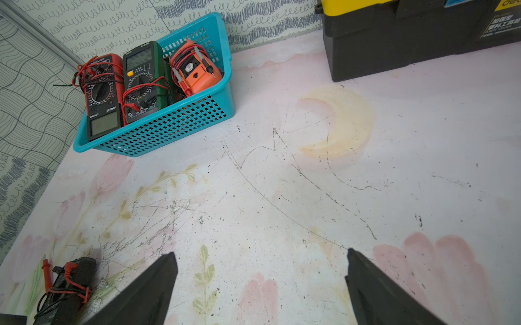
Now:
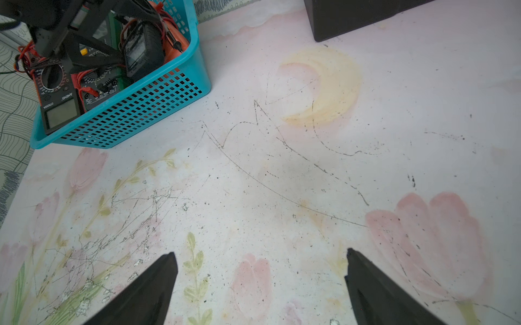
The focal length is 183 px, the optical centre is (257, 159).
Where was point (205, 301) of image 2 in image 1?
[212, 314]
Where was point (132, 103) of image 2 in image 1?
[165, 121]
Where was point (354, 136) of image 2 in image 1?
[365, 171]
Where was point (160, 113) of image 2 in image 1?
[187, 130]
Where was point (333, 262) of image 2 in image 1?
[340, 291]
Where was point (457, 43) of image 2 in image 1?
[464, 97]
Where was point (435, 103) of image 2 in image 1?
[443, 150]
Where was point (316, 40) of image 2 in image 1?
[333, 80]
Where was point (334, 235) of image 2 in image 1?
[342, 264]
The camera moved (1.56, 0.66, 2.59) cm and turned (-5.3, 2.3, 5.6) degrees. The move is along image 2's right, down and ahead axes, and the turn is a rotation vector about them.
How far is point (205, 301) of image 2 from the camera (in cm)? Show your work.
In image 1: (212, 314)
Lens distortion: small, but non-square pixels can throw off triangulation
Depth ≈ 24.6 cm
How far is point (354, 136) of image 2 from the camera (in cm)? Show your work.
In image 1: (365, 171)
Lens distortion: small
With the camera's turn undone = (365, 171) rotated by (5.3, -2.3, -5.6) degrees = (355, 144)
Disparity in y = 144 - 136 = 8 px, too small to triangulate
Depth ≈ 25.7 cm
